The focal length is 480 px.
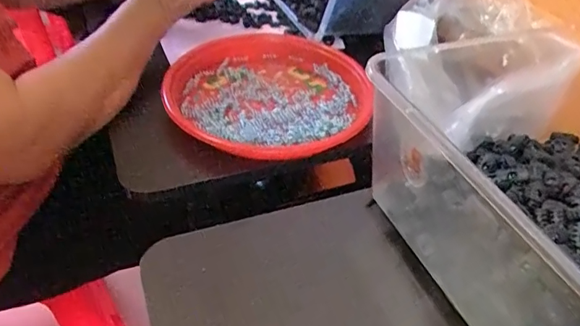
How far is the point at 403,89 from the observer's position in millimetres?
575

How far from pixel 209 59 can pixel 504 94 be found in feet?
1.271

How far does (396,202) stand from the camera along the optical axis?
45.8 cm

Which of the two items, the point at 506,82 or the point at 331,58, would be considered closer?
the point at 506,82

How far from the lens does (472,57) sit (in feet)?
2.199

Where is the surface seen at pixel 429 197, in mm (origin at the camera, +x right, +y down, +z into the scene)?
(129, 32, 445)

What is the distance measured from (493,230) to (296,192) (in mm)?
233

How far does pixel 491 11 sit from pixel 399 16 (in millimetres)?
116

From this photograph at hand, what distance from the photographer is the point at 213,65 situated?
2.231 feet

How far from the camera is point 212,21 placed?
2.766 ft

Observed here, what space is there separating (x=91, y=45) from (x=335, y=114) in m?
0.329

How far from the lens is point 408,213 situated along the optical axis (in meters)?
0.443

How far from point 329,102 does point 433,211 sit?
0.211 m

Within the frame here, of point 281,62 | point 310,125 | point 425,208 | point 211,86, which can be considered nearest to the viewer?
point 425,208

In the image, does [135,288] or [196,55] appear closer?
[196,55]

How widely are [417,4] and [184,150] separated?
1.157ft

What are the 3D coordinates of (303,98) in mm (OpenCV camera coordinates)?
(16, -79, 594)

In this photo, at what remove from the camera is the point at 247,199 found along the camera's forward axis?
541mm

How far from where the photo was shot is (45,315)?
86.1cm

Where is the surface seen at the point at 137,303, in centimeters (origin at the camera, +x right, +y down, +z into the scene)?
(-31.0, 28.6, 98.1)

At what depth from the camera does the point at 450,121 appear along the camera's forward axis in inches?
19.65

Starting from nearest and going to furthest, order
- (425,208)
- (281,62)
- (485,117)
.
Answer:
(425,208), (485,117), (281,62)

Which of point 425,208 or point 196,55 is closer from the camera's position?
point 425,208
